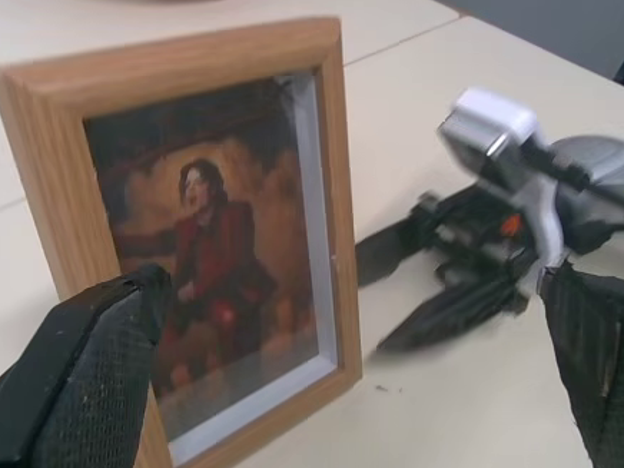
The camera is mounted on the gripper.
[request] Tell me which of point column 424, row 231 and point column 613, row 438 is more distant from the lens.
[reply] Point column 424, row 231.
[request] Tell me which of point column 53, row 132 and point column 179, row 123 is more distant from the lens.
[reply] Point column 179, row 123.
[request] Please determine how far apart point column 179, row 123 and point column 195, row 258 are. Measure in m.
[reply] Approx. 0.05m.
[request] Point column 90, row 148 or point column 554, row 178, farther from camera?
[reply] Point column 554, row 178.
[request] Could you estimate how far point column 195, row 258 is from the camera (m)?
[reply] Approx. 0.19m.
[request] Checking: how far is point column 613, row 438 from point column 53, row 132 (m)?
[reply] Approx. 0.13m.
